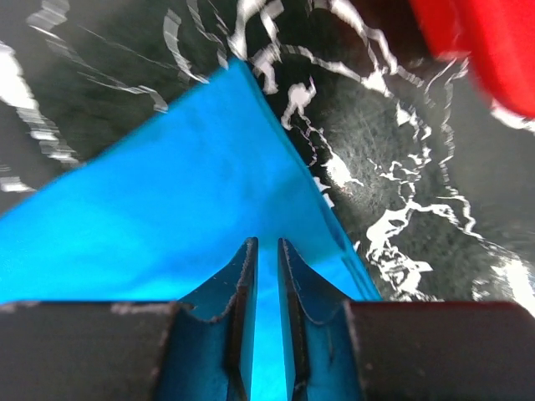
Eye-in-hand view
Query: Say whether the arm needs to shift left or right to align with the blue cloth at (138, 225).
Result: left
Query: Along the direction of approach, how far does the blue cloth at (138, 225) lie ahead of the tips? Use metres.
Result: 0.019
